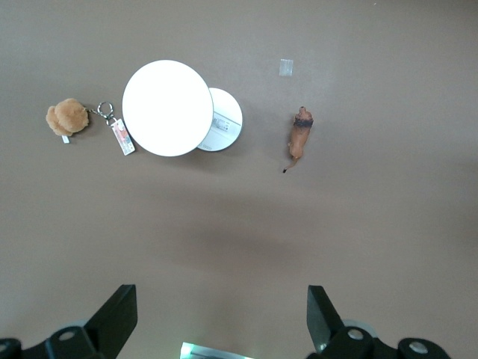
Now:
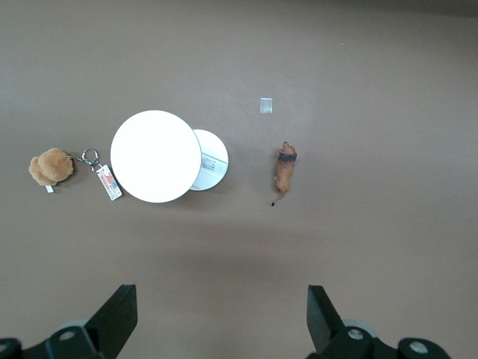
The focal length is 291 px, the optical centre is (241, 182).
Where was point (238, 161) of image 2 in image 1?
[252, 124]
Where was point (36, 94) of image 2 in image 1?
[53, 42]
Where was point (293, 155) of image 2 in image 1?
[310, 121]
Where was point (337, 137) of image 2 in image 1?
[358, 107]
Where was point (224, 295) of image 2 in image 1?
[229, 256]
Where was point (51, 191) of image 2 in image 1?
[67, 141]
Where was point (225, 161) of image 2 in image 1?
[239, 123]
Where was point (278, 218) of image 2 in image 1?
[289, 185]
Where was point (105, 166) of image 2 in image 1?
[120, 120]
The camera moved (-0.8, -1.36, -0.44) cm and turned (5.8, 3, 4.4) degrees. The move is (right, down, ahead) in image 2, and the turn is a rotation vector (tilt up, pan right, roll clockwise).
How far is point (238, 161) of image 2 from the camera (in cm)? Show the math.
Match in image 1: (252, 124)
Lens distortion: small
With the camera's turn undone = (252, 124) rotated by (-5.8, -3, -4.4) degrees = (233, 154)
Disparity in y = 154 − 161 = -7 px, too small to triangulate
Depth by eye ≈ 59.0 cm
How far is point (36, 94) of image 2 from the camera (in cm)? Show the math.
Match in image 1: (53, 42)
Lens distortion: small
With the camera's turn undone = (53, 42) rotated by (-5.8, -3, -4.4) degrees = (30, 87)
Disparity in y = 87 − 94 = -7 px, too small to triangulate
Depth by eye ≈ 57.7 cm
